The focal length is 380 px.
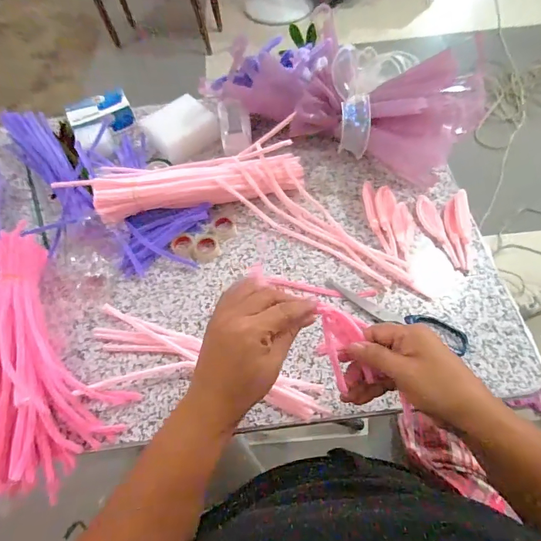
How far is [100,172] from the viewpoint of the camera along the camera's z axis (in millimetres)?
574

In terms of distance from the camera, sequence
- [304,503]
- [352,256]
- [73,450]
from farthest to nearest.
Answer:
[352,256]
[73,450]
[304,503]

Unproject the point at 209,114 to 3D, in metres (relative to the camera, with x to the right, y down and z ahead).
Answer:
(-0.100, -0.257, 0.630)

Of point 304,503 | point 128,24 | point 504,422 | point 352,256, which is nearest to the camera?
point 504,422

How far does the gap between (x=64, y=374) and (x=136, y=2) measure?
7.016 feet

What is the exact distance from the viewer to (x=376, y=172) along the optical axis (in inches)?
24.26

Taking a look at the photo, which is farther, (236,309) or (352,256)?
(352,256)

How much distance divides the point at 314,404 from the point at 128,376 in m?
0.23

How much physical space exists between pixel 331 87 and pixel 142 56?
6.418 feet

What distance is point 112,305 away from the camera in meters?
0.52

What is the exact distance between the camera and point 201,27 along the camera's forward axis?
200.7cm

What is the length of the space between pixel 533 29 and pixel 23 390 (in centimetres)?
232.1

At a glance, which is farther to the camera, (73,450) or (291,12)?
(291,12)

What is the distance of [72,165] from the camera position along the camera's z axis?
2.007 ft

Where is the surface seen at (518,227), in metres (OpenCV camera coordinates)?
(0.888, -0.152, 1.371)

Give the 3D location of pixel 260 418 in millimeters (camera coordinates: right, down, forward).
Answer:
(-12, 170, 441)

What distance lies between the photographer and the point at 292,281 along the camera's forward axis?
523mm

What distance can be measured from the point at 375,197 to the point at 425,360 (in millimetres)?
317

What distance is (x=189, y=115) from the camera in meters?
0.63

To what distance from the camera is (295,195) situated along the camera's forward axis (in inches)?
23.36

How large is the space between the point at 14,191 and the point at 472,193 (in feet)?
5.69

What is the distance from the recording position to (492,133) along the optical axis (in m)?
1.60

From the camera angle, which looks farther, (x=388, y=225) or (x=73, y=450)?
(x=388, y=225)
